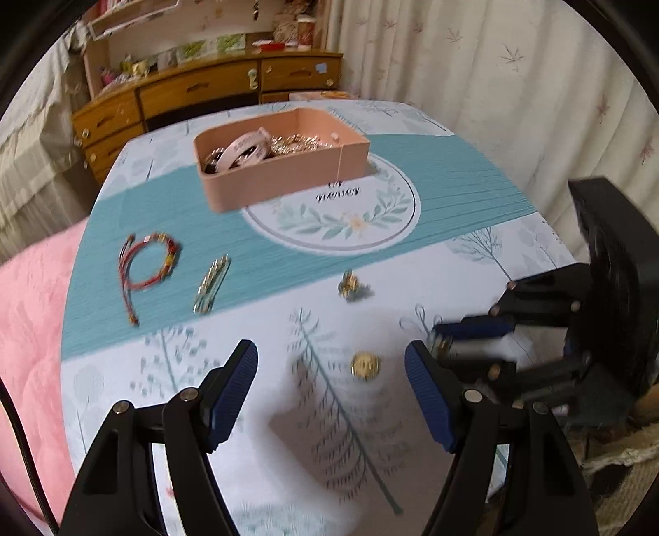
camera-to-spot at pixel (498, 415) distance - 2.4 inches.
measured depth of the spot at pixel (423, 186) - 11.3 inches.
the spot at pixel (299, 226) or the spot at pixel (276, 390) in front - The spot at pixel (276, 390).
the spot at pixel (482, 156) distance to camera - 15.1 inches.
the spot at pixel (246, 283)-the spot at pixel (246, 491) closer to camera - The spot at pixel (246, 491).
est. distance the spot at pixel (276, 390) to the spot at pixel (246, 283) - 3.3 inches.
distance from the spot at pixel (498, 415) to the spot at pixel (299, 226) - 8.2 inches.
